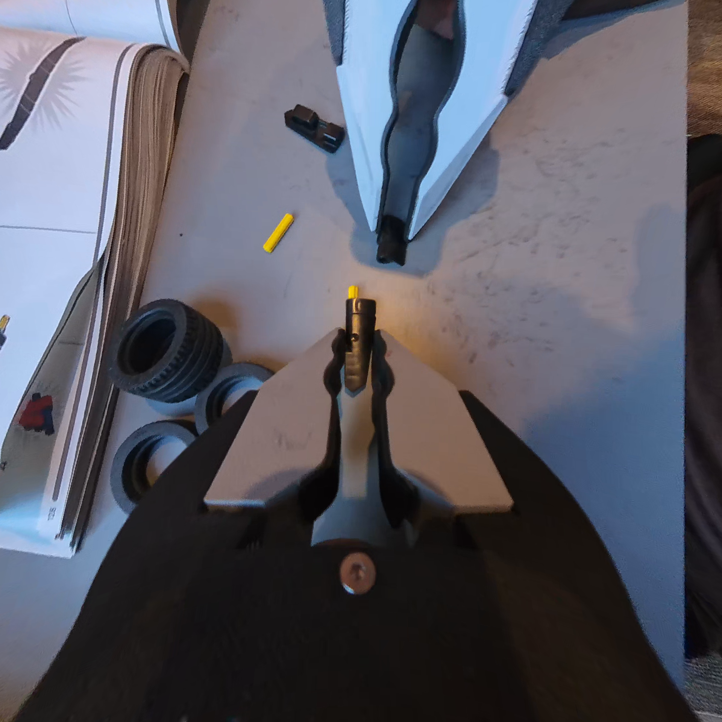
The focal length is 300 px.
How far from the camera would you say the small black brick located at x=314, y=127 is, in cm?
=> about 17.0 centimetres
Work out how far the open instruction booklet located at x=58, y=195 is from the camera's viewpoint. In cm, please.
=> about 14.2 centimetres
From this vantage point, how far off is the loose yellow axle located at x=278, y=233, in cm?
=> about 16.0 centimetres
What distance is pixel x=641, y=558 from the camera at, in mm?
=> about 136 millimetres
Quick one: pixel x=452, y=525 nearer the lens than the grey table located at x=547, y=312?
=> yes
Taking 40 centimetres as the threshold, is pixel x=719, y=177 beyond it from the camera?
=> no
